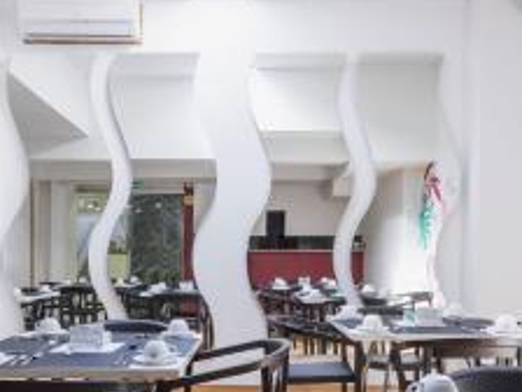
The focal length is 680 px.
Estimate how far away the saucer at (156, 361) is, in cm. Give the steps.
Edge pixels: (133, 360), (178, 360)
Physical size ≈ 15.3 cm
Size in pixels = 178 - 133 = 45 px
Depth = focal length × physical size / size in pixels = 680 × 15.3 / 45 = 231.2 cm
